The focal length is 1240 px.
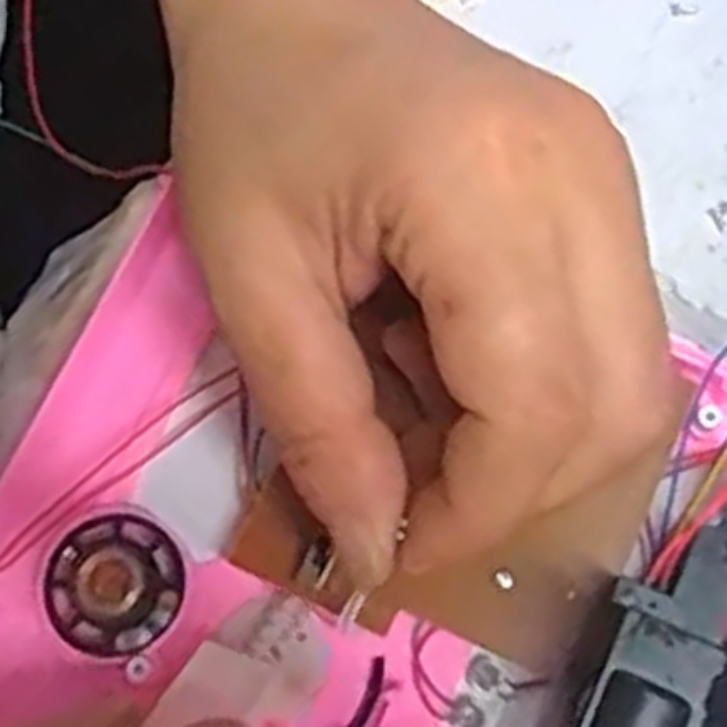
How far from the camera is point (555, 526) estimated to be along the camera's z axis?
0.248 meters

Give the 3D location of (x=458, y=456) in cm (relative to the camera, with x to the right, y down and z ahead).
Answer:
(1.5, 1.5, 19.8)

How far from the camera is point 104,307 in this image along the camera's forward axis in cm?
27.2

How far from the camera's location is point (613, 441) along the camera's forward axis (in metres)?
0.204

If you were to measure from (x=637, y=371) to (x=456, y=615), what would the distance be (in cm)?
7.4

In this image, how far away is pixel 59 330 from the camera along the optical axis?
0.272 metres

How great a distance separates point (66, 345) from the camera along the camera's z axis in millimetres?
271

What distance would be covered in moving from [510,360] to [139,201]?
12.0 cm

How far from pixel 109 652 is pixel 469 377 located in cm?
10.6

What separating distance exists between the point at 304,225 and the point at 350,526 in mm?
52

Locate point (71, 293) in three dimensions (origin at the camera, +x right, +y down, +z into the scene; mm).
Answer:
(-64, -15, 276)

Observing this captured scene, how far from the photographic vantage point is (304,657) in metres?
0.256

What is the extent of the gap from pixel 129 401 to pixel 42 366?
20mm

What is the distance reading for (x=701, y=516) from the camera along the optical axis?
0.783ft

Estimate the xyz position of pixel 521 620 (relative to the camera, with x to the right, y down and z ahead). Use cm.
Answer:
(3.2, 5.1, 24.8)

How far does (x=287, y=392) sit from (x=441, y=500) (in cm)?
3.3

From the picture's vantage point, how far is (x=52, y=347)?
272 millimetres

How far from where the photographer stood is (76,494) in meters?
0.263
